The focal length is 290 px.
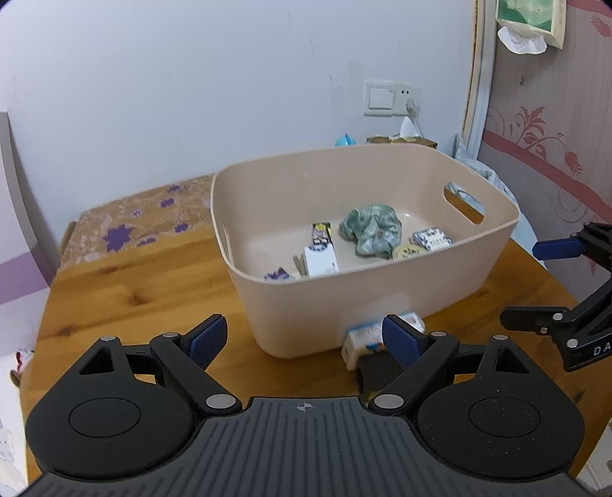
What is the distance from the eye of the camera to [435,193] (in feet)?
1.230

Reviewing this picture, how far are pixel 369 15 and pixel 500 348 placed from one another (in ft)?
2.236

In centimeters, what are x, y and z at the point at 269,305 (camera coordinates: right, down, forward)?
(-2.3, 3.5, 18.3)

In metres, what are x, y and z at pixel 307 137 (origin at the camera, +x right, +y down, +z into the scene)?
(0.004, -0.256, 0.606)

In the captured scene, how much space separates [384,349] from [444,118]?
0.766 m

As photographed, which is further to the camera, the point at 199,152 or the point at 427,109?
the point at 427,109

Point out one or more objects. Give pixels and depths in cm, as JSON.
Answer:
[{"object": "table", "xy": [126, 290], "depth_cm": 31.9}]

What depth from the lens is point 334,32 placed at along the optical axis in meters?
0.470

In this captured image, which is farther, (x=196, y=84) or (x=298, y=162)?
(x=196, y=84)

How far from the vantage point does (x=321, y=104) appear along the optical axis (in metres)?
0.570

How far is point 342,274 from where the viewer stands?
172 millimetres

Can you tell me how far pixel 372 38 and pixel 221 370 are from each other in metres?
0.687

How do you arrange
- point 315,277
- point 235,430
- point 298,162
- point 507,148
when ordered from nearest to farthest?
point 235,430 < point 315,277 < point 298,162 < point 507,148

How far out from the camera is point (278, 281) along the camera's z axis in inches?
6.57

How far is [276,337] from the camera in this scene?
0.705 ft

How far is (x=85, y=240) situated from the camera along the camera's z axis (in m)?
0.404

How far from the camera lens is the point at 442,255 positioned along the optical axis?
19.2 centimetres

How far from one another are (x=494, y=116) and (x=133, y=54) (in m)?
0.938
